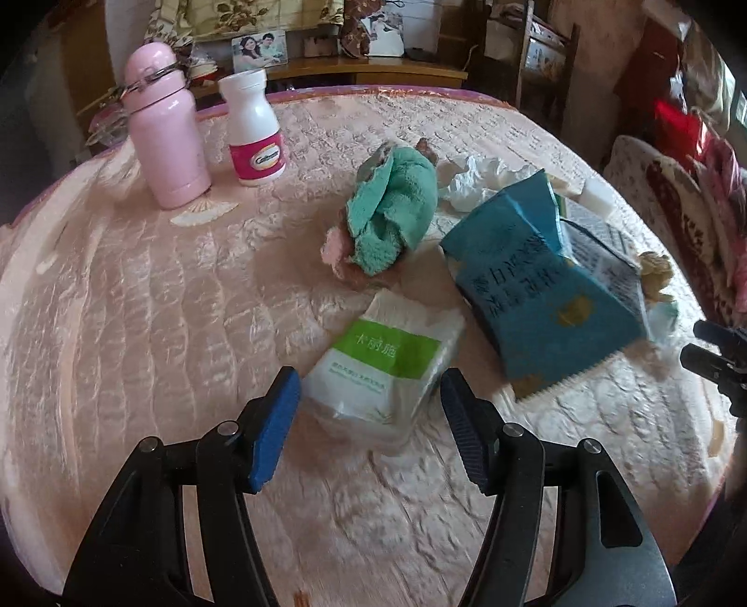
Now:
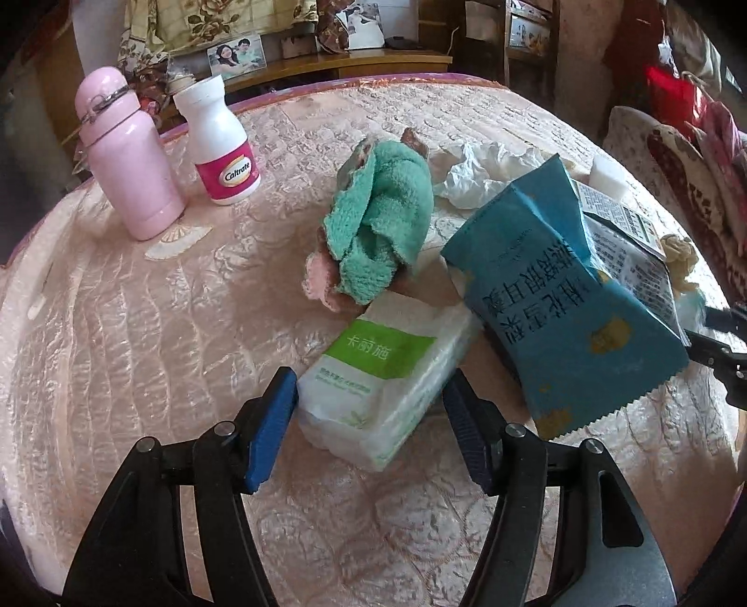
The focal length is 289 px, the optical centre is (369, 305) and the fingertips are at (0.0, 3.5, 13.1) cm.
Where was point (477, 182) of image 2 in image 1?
[476, 190]
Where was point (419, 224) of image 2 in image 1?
[422, 217]
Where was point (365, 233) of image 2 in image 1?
[378, 219]
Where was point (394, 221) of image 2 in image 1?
[403, 212]
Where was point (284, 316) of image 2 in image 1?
[302, 281]
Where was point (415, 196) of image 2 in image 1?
[422, 194]
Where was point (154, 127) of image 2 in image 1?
[194, 106]
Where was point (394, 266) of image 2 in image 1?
[399, 248]
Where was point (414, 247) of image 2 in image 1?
[417, 236]
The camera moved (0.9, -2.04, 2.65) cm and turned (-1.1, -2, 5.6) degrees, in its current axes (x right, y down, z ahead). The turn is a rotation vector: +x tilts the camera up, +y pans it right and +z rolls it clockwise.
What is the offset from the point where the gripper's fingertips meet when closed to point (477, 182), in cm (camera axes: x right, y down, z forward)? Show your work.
In image 1: (476, 190)
Lens distortion: too large to triangulate
Depth by eye: about 17.8 cm
Right of the camera: about 7.6 cm
Down from the camera: about -8.6 cm
From the fingertips = (right, down, depth) - fingertips = (7.6, -8.6, 17.8) - (0.0, 3.5, 13.1) = (7.6, -12.1, 4.7) cm
Is that point where the fingertips would close? no
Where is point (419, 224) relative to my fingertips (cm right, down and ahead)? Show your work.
In image 1: (422, 217)
Lens distortion: too large to triangulate
Depth by eye: about 14.5 cm
Right of the camera: about 2.6 cm
Down from the camera: about -4.2 cm
From the fingertips = (right, down, depth) - fingertips = (2.6, -4.2, 14.5) - (0.0, 3.5, 13.1) = (2.6, -7.7, 1.4) cm
Is that point where the fingertips would close? no
